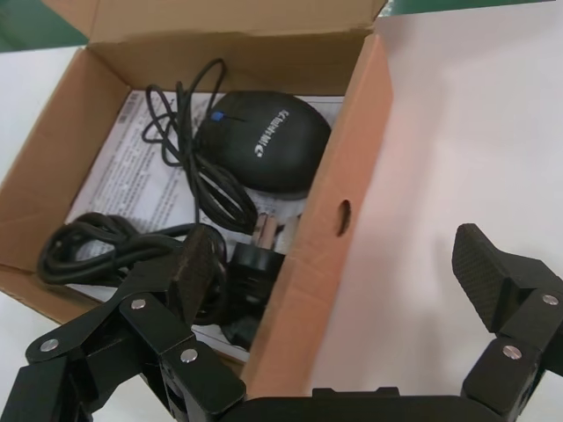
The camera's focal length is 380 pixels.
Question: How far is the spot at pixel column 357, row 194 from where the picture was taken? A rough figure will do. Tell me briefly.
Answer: The spot at pixel column 357, row 194 sits about 20 cm away.

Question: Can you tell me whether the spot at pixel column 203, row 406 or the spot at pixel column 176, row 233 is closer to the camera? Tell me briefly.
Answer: The spot at pixel column 203, row 406, it seems.

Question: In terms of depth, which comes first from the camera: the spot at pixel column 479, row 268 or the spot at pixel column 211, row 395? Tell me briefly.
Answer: The spot at pixel column 211, row 395.

